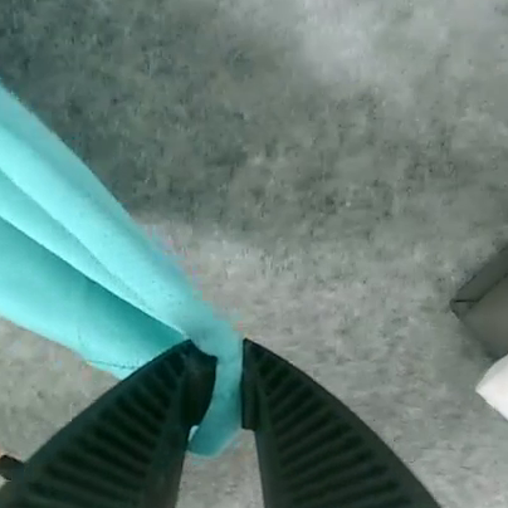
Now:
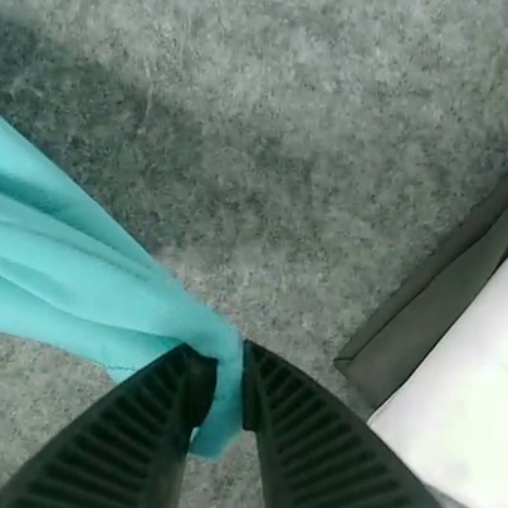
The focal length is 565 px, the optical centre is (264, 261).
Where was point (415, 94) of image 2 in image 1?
out of view
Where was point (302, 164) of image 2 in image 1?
[435, 48]
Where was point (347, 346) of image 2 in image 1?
[469, 285]
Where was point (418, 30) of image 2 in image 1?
out of view
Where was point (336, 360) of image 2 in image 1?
[453, 301]
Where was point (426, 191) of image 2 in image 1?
out of view
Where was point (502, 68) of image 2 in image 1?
out of view
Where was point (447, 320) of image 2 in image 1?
out of view
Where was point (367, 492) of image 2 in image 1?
on the gripper
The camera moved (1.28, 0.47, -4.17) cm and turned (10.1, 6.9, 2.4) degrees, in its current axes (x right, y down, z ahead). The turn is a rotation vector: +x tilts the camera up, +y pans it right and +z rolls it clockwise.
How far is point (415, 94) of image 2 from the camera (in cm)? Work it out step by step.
In image 1: out of view, so can't triangulate
Depth ≈ 22.6 cm
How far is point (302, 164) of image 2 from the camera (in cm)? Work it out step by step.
In image 1: (435, 48)
Lens distortion: small
Corrected for the turn = (435, 48) rotated by (-10.1, -6.9, -2.4) degrees = (350, 155)
Disparity in x = 350 - 302 = 48 px
Pixels from centre = 350 - 264 = 86 px
Depth = (focal length * move right - pixels from centre * move ahead) / disparity = (565 * 1.28 - 86 * (-4.17)) / 48 = (723.2 - (-358.62)) / 48 = 1081.82 / 48 = 22.5 cm
